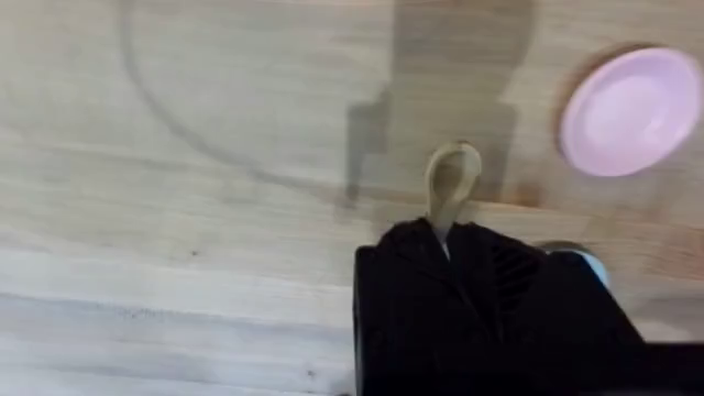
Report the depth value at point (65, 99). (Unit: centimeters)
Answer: Around 25.4 cm.
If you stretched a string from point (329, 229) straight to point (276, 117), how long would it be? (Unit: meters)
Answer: Around 0.092 m, point to point.
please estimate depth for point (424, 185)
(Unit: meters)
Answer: 0.280 m or so.
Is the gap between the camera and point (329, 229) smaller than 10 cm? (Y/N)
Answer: N
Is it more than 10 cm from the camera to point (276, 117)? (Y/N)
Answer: Y
